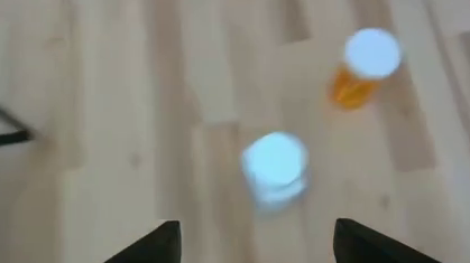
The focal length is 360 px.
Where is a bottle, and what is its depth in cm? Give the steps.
Pixel: (275, 169)
Edge pixels: (265, 136), (290, 200)
Size in pixels = √((290 - 265)² + (200 - 136)²) = 69 px
Real size ≈ 5.1 cm
Depth = focal length · real size / size in pixels = 360 · 5.1 / 69 = 26.6 cm
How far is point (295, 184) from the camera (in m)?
0.260
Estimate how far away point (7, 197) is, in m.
0.342
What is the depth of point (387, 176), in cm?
33.4
